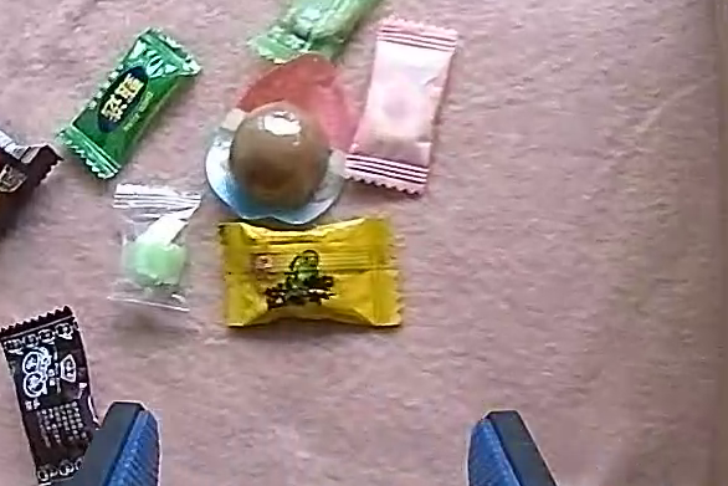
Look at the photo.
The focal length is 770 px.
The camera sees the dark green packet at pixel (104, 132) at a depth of 0.233 m.
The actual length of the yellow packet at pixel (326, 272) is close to 0.047 m.
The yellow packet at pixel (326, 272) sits 0.197 m from the camera.
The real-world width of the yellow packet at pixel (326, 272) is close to 0.023 m.
